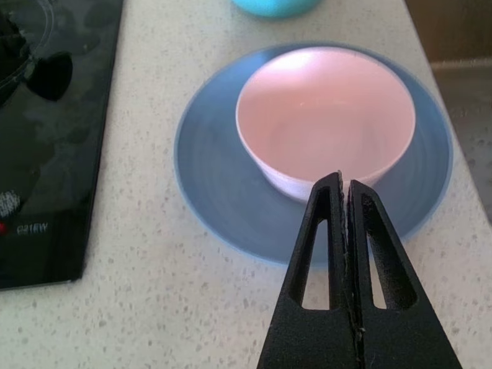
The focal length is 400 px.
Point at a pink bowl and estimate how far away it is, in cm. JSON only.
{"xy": [326, 113], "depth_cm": 31.9}
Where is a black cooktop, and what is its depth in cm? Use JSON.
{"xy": [9, 38], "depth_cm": 37.4}
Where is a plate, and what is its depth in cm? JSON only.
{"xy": [252, 216], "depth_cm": 27.8}
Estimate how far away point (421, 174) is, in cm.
27.5
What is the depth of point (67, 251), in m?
0.275
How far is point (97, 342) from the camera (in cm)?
25.2
